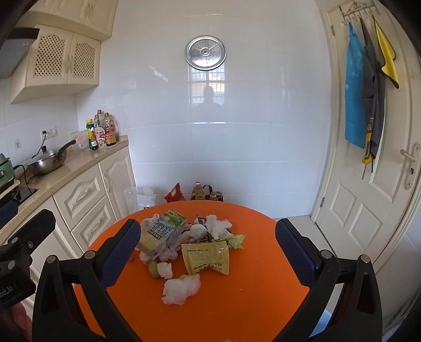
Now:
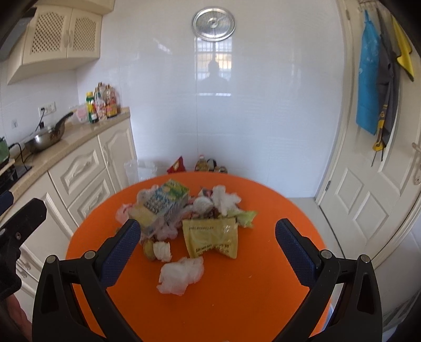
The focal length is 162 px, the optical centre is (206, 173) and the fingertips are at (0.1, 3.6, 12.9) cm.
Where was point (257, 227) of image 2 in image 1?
[246, 248]
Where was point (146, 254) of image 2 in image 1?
[151, 272]
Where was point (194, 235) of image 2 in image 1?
[192, 257]
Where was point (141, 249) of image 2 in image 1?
[146, 268]
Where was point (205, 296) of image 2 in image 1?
[202, 305]
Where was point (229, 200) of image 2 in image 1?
[220, 226]
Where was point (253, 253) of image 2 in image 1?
[243, 270]
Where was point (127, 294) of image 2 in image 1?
[136, 306]
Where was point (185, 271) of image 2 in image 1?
[185, 285]
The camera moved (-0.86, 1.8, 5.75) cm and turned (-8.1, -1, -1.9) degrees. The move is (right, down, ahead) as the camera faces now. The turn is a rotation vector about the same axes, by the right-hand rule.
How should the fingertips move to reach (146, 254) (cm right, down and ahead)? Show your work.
In image 1: (151, 272)
Lens distortion: too large to triangulate
Estimated depth ≈ 24.8 cm
Right of the camera ≈ -10.7 cm
Down from the camera ≈ 14.4 cm
Offset = (right, down, depth) − fingertips = (-10.7, 14.4, 24.8) − (0.1, 3.6, 12.9) = (-10.8, 10.8, 11.9) cm
Would closing now pinch that exact spot? no
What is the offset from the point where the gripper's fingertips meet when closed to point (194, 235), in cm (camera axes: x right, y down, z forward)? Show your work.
In image 1: (192, 257)
Lens distortion: too large to triangulate
Estimated depth ≈ 28.1 cm
Right of the camera ≈ -2.2 cm
Down from the camera ≈ 11.5 cm
Offset = (right, down, depth) − fingertips = (-2.2, 11.5, 28.1) − (0.1, 3.6, 12.9) = (-2.3, 7.9, 15.2) cm
Would closing now pinch that exact spot? no
